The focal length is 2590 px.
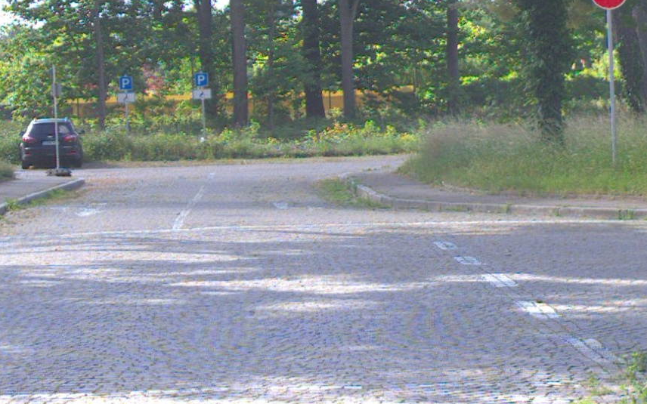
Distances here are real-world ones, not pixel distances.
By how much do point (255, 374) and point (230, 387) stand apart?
0.58m

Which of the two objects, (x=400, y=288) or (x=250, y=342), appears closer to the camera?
(x=250, y=342)

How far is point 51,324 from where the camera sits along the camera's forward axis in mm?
18189

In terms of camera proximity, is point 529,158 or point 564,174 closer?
point 564,174

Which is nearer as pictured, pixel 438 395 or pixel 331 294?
pixel 438 395

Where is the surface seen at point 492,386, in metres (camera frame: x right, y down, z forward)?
(0.90, 0.97, 13.76)

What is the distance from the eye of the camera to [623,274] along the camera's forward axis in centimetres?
2186

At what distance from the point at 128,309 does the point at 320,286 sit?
7.96 feet

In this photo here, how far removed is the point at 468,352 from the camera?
15.5 metres

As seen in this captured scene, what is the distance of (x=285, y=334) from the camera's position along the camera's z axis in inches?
665

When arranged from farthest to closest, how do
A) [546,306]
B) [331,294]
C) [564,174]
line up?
[564,174], [331,294], [546,306]

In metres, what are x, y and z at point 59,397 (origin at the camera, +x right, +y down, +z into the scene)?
(-1.39, 1.02, 13.63)

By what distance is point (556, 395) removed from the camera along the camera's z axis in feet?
43.8

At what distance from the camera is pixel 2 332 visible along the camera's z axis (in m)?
17.8

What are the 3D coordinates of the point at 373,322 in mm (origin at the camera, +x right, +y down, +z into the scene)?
(337, 815, 17679)

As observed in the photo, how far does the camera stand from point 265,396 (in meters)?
13.4

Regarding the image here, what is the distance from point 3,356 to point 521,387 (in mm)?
3726

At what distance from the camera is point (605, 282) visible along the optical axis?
21.0 metres

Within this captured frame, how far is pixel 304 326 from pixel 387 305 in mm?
1540

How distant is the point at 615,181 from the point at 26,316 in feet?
66.9

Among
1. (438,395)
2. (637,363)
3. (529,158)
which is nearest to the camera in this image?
(438,395)

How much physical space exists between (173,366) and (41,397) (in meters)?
1.60

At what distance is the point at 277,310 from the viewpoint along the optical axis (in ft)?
61.9
